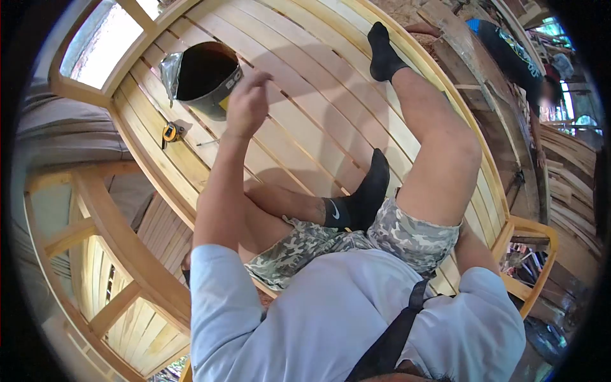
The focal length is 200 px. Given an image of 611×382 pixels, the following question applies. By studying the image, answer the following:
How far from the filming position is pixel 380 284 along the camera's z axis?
0.282 metres

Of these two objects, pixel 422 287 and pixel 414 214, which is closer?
pixel 422 287

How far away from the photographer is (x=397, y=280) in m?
0.297

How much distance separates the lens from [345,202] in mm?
529

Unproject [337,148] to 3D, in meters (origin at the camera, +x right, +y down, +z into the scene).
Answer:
(0.079, -0.129, 0.556)

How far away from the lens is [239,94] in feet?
0.984

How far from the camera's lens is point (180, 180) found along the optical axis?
0.510 meters

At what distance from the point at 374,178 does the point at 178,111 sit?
645 mm

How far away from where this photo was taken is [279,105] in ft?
1.729

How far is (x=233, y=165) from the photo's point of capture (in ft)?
1.097

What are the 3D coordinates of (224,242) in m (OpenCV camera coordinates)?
(-0.150, 0.086, 0.312)

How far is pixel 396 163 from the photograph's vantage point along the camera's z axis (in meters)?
0.577

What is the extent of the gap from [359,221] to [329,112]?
322mm

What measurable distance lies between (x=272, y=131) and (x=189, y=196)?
1.057 feet

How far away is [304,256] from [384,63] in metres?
0.588

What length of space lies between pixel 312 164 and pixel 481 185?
0.746 m

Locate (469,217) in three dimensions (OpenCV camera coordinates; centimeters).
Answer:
(69.7, 10.7, 64.2)

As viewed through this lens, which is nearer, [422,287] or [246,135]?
[422,287]

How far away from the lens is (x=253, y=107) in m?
0.312

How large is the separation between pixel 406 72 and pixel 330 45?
0.941 ft
